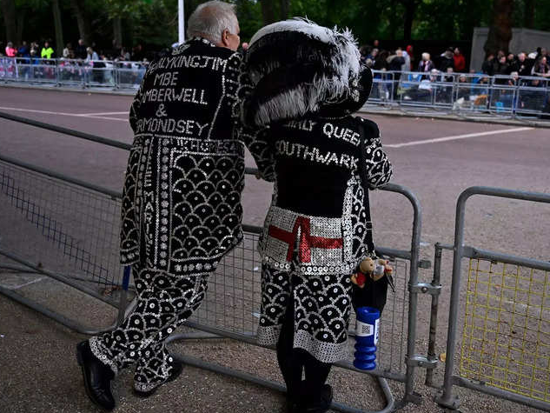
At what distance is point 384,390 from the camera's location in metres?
3.41

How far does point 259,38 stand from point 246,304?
2.28 metres

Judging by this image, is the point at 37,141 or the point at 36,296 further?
the point at 37,141

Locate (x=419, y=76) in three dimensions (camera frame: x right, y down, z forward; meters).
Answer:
(3.91, -3.51, 18.19)

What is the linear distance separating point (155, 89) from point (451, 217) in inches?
183

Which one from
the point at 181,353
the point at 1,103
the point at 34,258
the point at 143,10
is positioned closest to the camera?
the point at 181,353

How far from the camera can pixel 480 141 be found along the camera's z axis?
42.4 ft

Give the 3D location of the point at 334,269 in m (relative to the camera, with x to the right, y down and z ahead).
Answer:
(0.25, 0.26, 2.81)

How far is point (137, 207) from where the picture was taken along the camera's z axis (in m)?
3.14

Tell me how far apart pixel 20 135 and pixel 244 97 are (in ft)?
34.8

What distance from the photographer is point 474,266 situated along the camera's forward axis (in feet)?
17.8

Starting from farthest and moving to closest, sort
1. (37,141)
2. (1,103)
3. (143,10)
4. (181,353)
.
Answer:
(143,10)
(1,103)
(37,141)
(181,353)

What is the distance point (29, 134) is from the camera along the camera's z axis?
41.6 ft

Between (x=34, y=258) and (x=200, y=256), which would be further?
(x=34, y=258)

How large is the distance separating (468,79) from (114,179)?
38.0ft

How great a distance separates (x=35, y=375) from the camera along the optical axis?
3567 mm

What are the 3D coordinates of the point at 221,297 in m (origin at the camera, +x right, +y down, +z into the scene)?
(-0.37, 0.64, 4.73)

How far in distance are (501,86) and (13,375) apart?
15.5 m

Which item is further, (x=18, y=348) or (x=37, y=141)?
(x=37, y=141)

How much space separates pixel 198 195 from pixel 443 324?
214 cm

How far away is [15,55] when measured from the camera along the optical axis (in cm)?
3411

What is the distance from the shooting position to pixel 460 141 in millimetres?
12865

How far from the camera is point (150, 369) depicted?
3367mm
